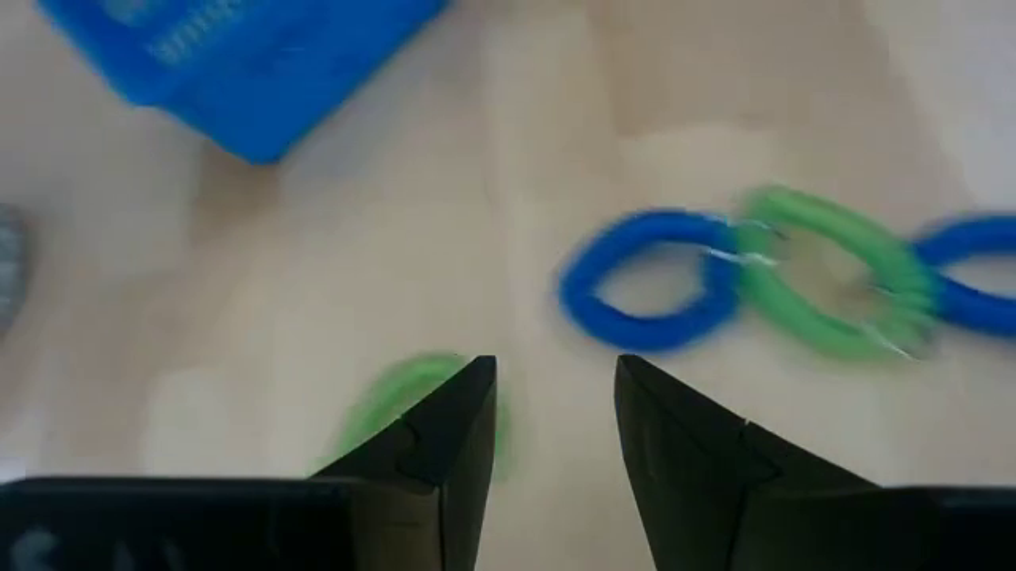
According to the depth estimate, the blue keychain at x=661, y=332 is fifteen centimetres from the camera.
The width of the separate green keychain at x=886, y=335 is four centimetres.
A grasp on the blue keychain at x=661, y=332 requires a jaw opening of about five centimetres.
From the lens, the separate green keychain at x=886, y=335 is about thirteen centimetres away.
